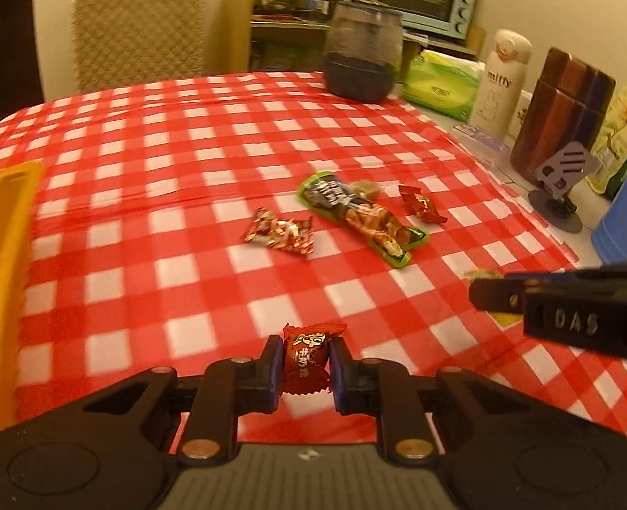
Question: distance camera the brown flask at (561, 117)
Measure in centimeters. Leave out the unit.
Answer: 38.1

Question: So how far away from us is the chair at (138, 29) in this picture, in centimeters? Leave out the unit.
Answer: 86.7

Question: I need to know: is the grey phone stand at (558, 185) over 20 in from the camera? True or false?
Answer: false

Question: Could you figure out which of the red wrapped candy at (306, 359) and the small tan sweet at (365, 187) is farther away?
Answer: small tan sweet

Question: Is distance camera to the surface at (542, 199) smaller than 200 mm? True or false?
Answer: false

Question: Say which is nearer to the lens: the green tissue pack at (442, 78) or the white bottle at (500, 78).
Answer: white bottle

